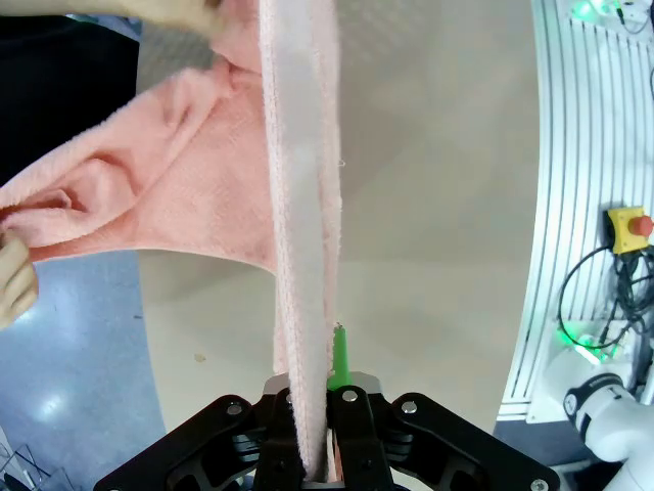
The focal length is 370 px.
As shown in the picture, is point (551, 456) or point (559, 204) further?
point (551, 456)

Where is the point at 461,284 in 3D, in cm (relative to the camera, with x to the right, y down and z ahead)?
(18.9, 4.6, 49.3)

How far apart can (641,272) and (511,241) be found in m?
0.419

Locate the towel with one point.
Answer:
(297, 257)

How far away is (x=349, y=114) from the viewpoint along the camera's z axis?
1.530ft

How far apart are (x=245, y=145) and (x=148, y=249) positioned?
213mm

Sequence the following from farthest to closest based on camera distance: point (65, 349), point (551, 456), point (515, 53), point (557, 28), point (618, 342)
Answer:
point (65, 349) > point (551, 456) > point (618, 342) > point (557, 28) > point (515, 53)

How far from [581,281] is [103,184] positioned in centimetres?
81.8

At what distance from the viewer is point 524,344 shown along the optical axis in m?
0.642

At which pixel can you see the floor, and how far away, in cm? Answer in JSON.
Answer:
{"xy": [62, 380], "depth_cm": 181.6}

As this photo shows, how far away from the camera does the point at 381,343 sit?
0.526 meters

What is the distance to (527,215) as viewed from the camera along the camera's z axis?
460mm

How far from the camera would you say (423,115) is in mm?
454

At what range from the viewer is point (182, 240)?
1.709 feet

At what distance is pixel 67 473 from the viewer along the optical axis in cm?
207.7

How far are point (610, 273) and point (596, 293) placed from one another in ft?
0.167

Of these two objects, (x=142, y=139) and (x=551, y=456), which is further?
(x=551, y=456)

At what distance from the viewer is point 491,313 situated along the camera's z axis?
0.495 m

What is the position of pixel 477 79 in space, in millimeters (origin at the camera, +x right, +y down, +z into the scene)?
(205, -232, 433)
